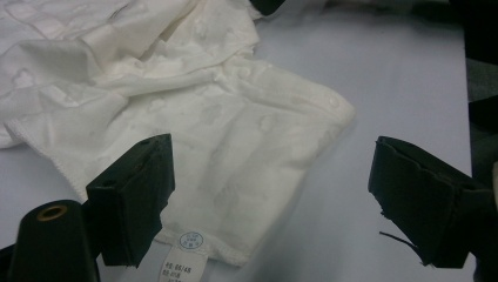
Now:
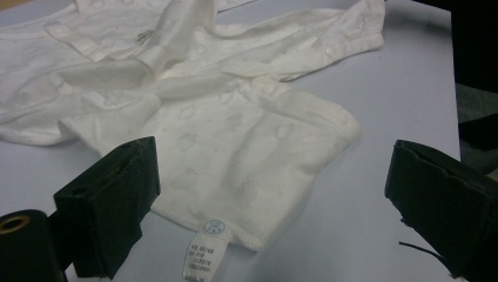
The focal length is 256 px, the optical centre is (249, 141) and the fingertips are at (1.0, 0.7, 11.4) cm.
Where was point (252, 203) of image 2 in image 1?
[234, 210]
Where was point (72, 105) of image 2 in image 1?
[29, 101]
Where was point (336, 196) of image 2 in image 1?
[328, 194]
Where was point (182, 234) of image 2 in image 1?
[155, 249]
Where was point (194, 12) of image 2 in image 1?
out of view
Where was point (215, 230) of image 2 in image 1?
[192, 245]
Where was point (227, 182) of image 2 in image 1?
[205, 186]
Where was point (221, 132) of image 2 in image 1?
[197, 126]
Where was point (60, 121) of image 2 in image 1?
[5, 124]
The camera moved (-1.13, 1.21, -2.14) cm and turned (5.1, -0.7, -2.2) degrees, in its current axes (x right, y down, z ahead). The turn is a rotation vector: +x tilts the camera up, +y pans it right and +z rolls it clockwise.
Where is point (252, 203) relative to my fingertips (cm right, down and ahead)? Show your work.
Same point in image 1: (234, 210)
Lens distortion: small
Corrected for the turn = (234, 210) rotated by (-5.1, 0.7, 2.2) degrees = (234, 234)
Disparity in y = 234 - 203 = 31 px
Pixels from centre = 234 - 141 = 93 px
Depth = (focal length * move down - pixels from centre * move ahead) / disparity = (256 * 1.21 - 93 * (-2.14)) / 31 = (309.76 - (-199.02)) / 31 = 508.78 / 31 = 16.4 cm
Right of the camera = (x - centre x) * depth / focal length = (252 - 249) * 16.4 / 256 = 0.2 cm
Down from the camera = (y - centre y) * depth / focal length = (203 - 141) * 16.4 / 256 = 4.0 cm
Offset = (right, down, depth) - fingertips = (0.2, 4.0, 16.4) - (1.0, 0.7, 11.4) = (-0.8, 3.3, 5.0) cm
Would the fingertips close on that exact spot? no
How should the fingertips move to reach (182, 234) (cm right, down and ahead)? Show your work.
Same point in image 1: (155, 249)
Lens distortion: small
Corrected for the turn = (155, 249) rotated by (-5.1, 0.7, 2.2) degrees = (150, 273)
Disparity in y = 273 - 234 = 39 px
Pixels from centre = 273 - 141 = 132 px
Depth = (focal length * move down - pixels from centre * move ahead) / disparity = (256 * 1.21 - 132 * (-2.14)) / 39 = (309.76 - (-282.48)) / 39 = 592.24 / 39 = 15.2 cm
Right of the camera = (x - centre x) * depth / focal length = (182 - 249) * 15.2 / 256 = -4.0 cm
Down from the camera = (y - centre y) * depth / focal length = (234 - 141) * 15.2 / 256 = 5.5 cm
Offset = (right, down, depth) - fingertips = (-4.0, 5.5, 15.2) - (1.0, 0.7, 11.4) = (-5.0, 4.8, 3.8) cm
Would the fingertips close on that exact spot? no
